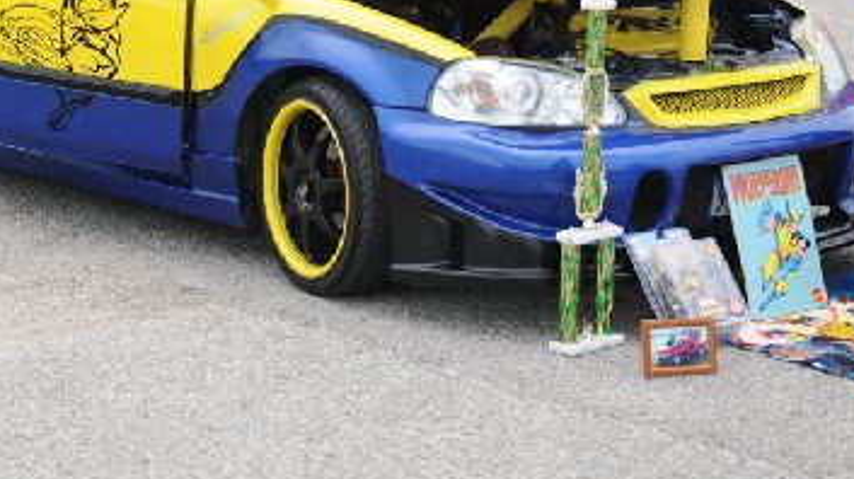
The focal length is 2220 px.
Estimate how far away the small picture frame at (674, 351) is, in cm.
525.8
